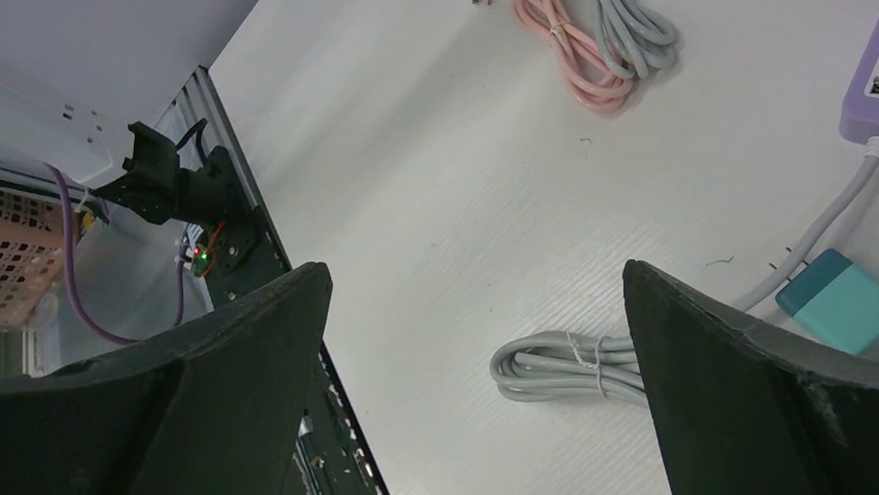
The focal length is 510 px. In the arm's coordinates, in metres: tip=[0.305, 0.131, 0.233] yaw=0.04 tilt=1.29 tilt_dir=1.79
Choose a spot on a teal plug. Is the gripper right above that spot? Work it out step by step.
Teal plug: at (834, 299)
Where the gripper would land: (657, 341)
Gap right in the image ≈ 0.099 m
Gap up in the image ≈ 0.013 m
Image right, in the arm's axes = (cos(yaw), sin(yaw)) = (cos(0.04), sin(0.04)) = (0.999, 0.040)
Image up, in the arm's axes = (-sin(yaw), cos(yaw)) = (-0.040, 0.999)
Move = gap right * image right + gap up * image up = 0.099 * (0.999, 0.040) + 0.013 * (-0.040, 0.999) = (0.098, 0.017) m
New position = tip + move = (0.305, 0.131) + (0.098, 0.017) = (0.403, 0.148) m
Distance to move = sqrt(0.098^2 + 0.017^2) = 0.099 m
Lined up (within 0.02 m)? 0.099 >= 0.02, so no
